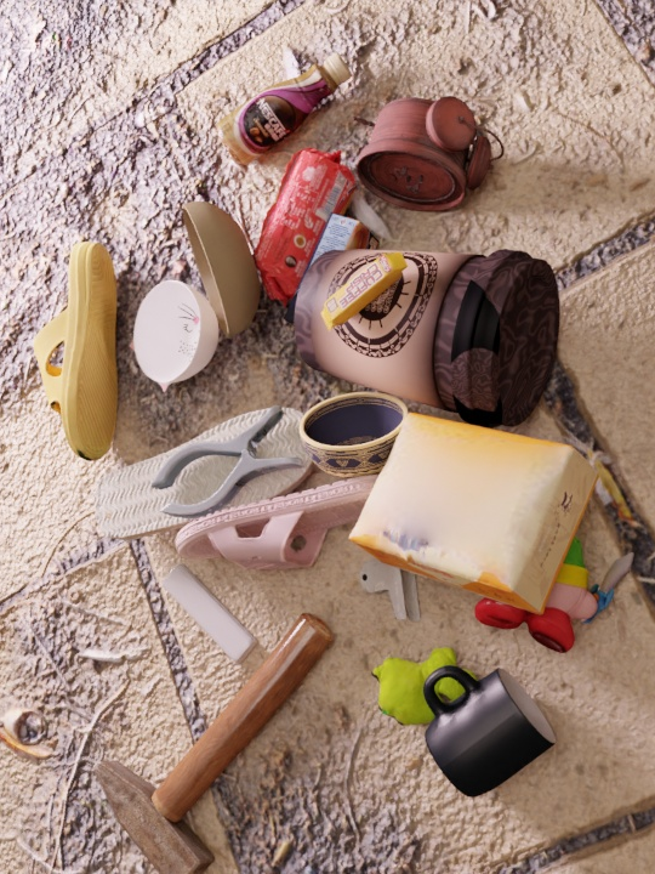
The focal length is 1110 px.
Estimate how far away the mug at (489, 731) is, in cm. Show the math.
Endpoints: (438, 668), (515, 774)
Physical size ≈ 12.1 cm
Apparent size = sqrt((515 - 438)^2 + (774 - 668)^2) = 131 px
Distance = focal length * physical size / apparent size = 1110 * 12.1 / 131 = 102.5 cm
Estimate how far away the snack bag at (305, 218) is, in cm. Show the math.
Endpoints: (340, 151), (262, 285)
Physical size ≈ 17.2 cm
Apparent size = sqrt((340 - 262)^2 + (285 - 151)^2) = 155 px
Distance = focal length * physical size / apparent size = 1110 * 17.2 / 155 = 123.2 cm
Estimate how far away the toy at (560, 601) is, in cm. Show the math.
Endpoints: (475, 616), (632, 556)
Physical size ≈ 15.8 cm
Apparent size = sqrt((632 - 475)^2 + (616 - 556)^2) = 168 px
Distance = focal length * physical size / apparent size = 1110 * 15.8 / 168 = 104.4 cm
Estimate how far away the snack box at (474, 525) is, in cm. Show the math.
Endpoints: (380, 471), (573, 537)
Physical size ≈ 19.1 cm
Apparent size = sqrt((573 - 380)^2 + (537 - 471)^2) = 204 px
Distance = focal length * physical size / apparent size = 1110 * 19.1 / 204 = 103.9 cm
